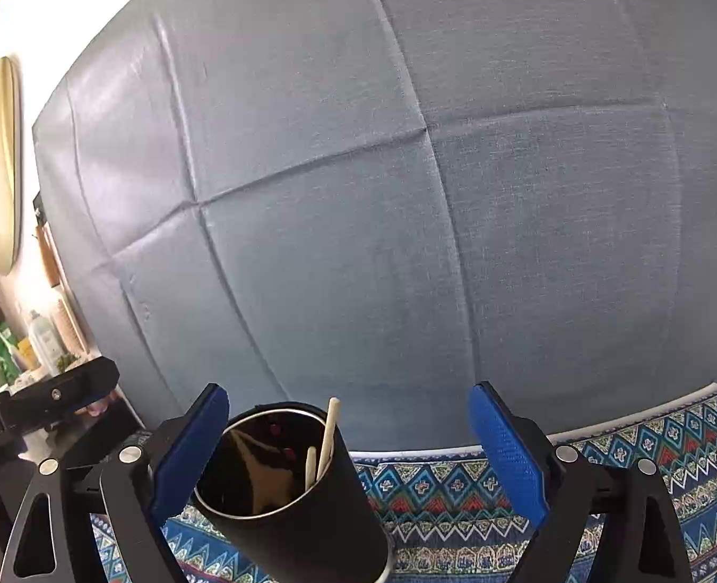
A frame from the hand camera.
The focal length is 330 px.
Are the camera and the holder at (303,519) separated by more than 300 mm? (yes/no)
no
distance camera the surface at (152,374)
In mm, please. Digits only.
406
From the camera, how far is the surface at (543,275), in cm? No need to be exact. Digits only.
23
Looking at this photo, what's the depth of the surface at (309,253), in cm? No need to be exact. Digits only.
26
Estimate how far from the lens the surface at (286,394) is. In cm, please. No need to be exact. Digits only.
34
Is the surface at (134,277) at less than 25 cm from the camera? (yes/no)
no
